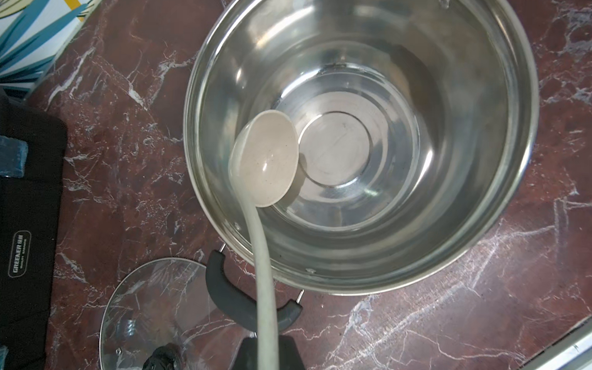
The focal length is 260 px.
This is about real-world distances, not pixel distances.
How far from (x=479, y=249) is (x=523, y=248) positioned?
0.127ft

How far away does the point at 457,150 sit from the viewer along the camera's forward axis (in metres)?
0.251

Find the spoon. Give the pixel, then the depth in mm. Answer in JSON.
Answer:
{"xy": [267, 157], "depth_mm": 256}

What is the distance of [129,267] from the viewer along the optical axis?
1.140 feet

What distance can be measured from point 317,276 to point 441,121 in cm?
18.9

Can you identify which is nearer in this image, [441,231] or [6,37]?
[441,231]

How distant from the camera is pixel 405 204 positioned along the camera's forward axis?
0.966 feet

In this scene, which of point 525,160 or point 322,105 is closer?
point 525,160

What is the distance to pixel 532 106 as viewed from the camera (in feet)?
0.633

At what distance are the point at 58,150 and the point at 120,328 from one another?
0.892 feet

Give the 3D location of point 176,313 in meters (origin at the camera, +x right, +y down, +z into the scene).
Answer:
(-0.164, 0.166, 0.331)

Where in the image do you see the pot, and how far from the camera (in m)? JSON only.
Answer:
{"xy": [477, 161], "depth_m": 0.225}

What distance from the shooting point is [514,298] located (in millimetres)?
289

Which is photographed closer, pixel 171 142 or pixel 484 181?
pixel 484 181

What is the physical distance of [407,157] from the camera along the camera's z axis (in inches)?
12.27

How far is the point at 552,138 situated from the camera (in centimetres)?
30.0

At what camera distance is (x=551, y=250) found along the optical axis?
290mm

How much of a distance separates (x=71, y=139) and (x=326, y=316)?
454mm

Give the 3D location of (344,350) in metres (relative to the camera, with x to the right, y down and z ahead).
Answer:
(0.056, 0.182, 0.303)
